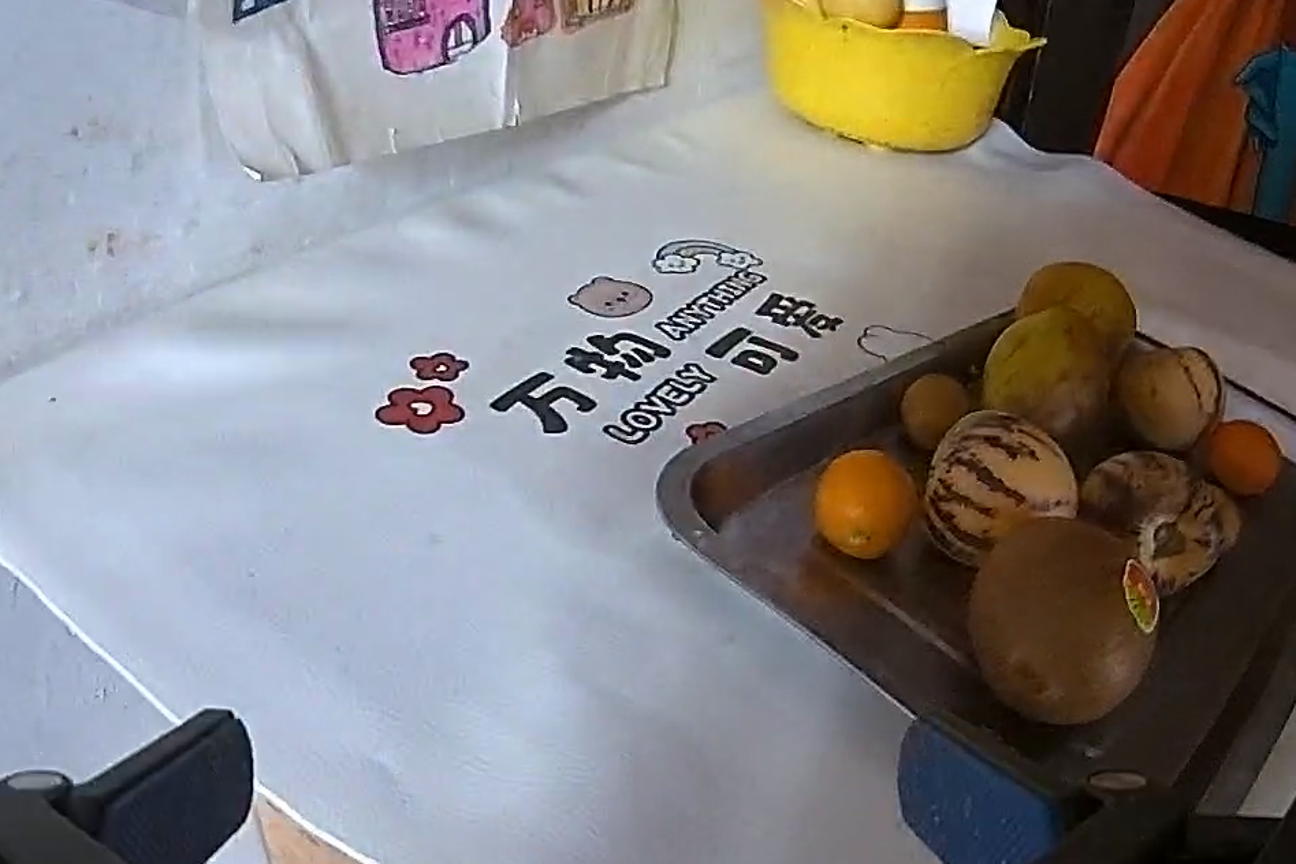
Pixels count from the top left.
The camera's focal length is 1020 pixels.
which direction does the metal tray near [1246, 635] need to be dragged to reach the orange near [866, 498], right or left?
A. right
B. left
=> B
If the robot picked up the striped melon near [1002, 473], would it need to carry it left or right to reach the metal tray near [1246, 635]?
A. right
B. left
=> A
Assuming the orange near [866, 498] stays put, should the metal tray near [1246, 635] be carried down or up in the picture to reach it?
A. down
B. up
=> B
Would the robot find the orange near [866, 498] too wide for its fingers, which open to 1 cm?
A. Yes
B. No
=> A
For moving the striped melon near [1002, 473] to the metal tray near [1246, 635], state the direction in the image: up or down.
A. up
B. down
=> B
